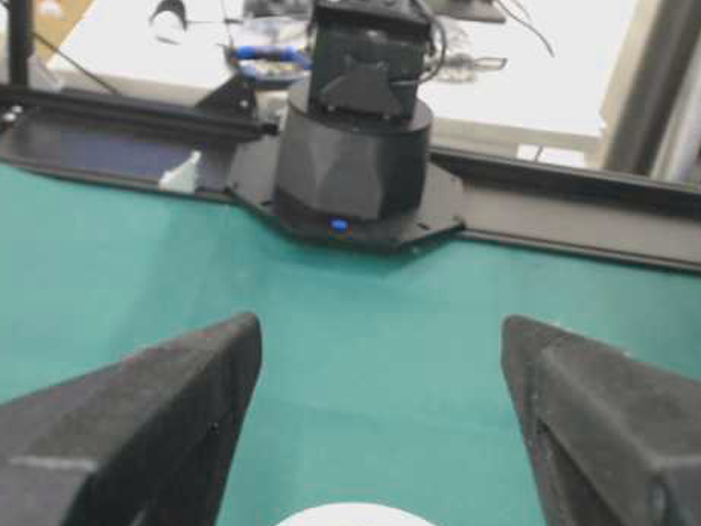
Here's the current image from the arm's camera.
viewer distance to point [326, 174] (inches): 31
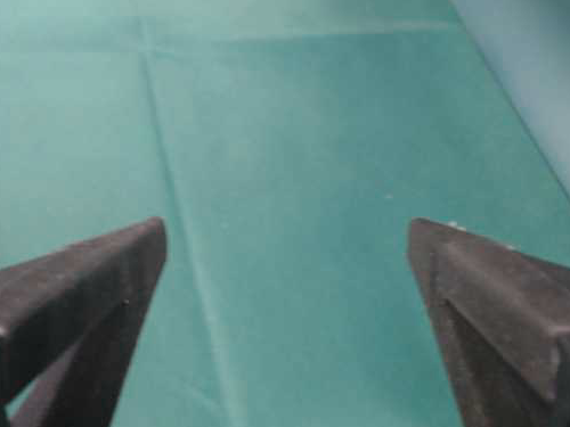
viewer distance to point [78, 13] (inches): 18
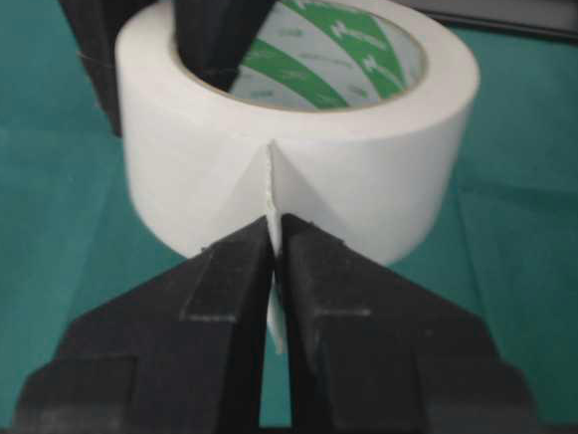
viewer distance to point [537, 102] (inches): 22
